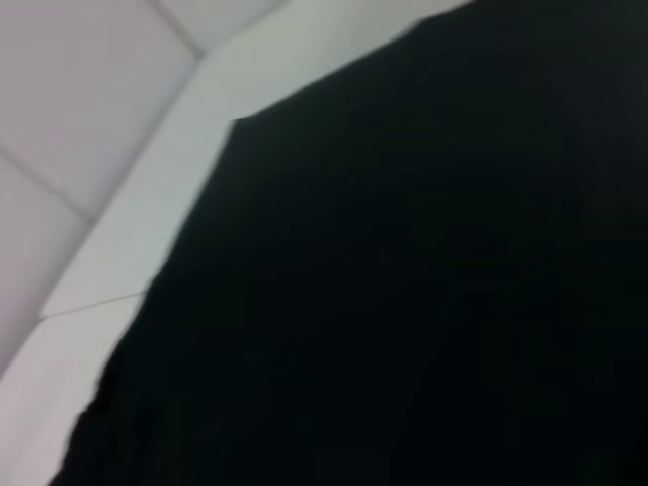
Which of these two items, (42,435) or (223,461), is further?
(42,435)

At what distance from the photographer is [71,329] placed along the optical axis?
2.443 ft

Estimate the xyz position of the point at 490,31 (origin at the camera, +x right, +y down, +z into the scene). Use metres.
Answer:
(0.144, -0.192, 0.554)

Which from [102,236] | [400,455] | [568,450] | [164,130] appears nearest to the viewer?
[568,450]

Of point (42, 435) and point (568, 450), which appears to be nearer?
point (568, 450)

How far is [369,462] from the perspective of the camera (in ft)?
1.131

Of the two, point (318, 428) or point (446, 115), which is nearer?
point (318, 428)

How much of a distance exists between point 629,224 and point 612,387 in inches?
3.75

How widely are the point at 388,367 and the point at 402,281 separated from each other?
6.6cm

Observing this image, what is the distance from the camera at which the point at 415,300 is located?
0.399 m

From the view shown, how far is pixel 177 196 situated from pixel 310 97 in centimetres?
21.9

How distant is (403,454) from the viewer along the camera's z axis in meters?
0.334

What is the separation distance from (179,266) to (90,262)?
0.252 meters

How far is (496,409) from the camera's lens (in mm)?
312

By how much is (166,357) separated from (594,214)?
37.9cm

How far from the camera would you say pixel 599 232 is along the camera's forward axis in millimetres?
338

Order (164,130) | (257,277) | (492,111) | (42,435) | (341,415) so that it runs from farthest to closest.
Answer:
(164,130) > (42,435) > (257,277) > (492,111) > (341,415)

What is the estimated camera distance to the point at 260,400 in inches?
17.16

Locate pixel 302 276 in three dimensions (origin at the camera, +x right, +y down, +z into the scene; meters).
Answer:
(-0.023, 0.026, 0.502)

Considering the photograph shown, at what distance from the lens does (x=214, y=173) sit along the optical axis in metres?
0.766

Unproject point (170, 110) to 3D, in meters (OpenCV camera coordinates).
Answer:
(-0.278, -0.236, 1.078)

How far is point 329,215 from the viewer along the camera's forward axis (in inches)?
21.08

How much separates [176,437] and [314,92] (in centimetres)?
42.5
